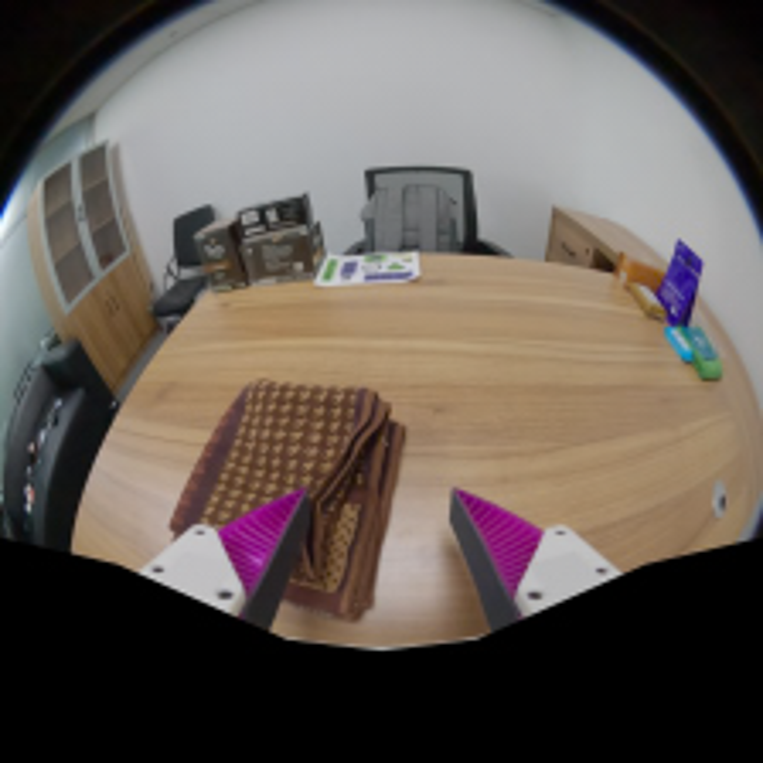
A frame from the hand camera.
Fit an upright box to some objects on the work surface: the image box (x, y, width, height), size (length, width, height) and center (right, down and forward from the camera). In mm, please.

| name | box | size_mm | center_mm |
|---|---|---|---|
| brown patterned cloth | [170, 382, 235, 238] | [184, 172, 55] | [-79, 89, 228] |

